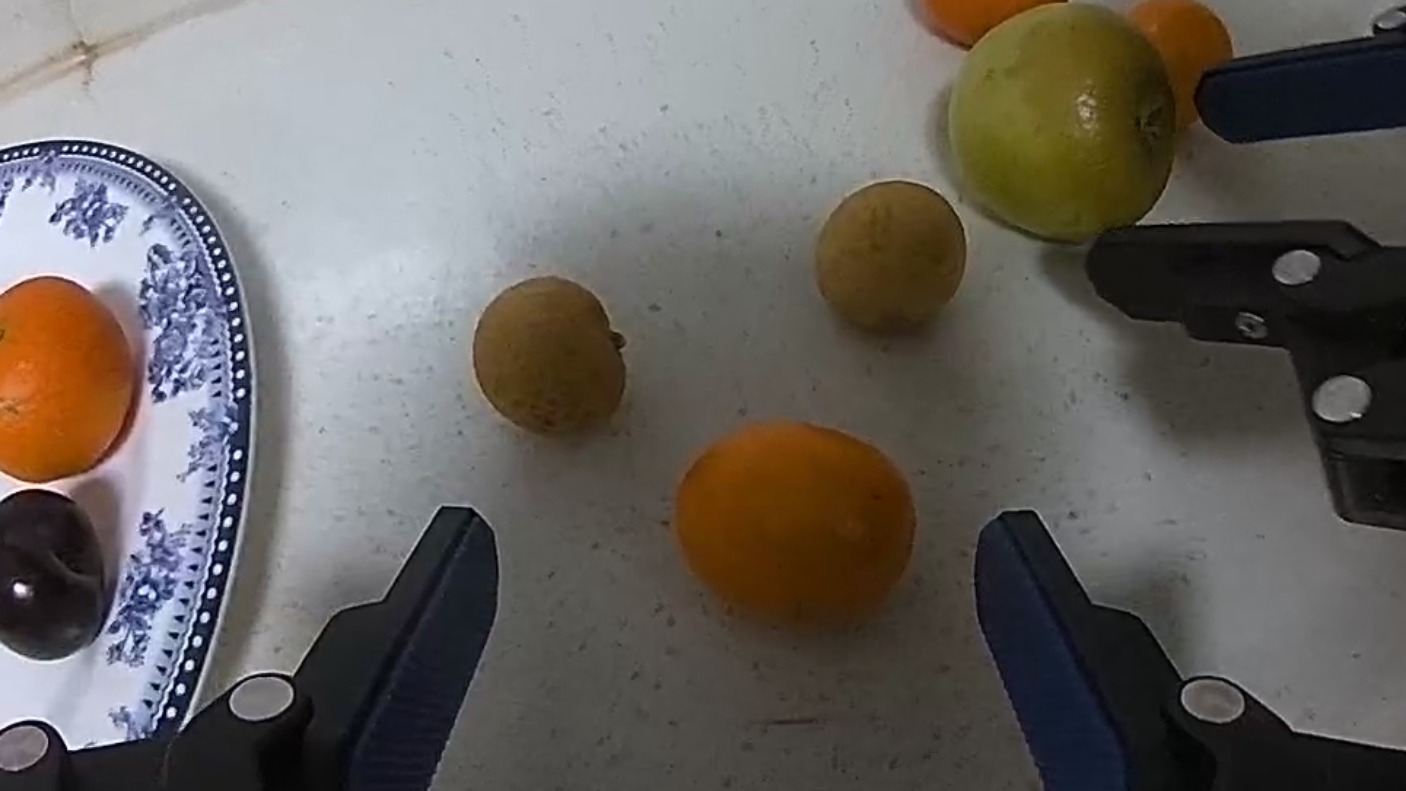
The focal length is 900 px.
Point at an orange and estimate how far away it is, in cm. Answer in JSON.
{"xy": [789, 517], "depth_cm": 12.1}
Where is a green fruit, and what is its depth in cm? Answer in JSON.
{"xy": [1065, 102], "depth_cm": 15.5}
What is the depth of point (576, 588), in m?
0.139
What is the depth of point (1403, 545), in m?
0.138
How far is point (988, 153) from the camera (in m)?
0.166
